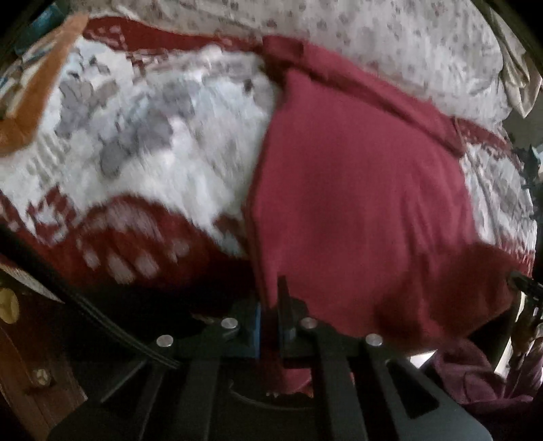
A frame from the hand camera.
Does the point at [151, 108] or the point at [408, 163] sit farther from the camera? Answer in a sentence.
Between the point at [151, 108] and the point at [408, 163], the one lying at greater depth is the point at [408, 163].

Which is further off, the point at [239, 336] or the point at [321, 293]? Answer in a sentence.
Seen from the camera, of the point at [239, 336] and the point at [321, 293] the further one is the point at [321, 293].

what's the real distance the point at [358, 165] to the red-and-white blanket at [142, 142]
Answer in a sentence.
The 3D distance between the point at [358, 165] and the red-and-white blanket at [142, 142] comes to 20 cm.

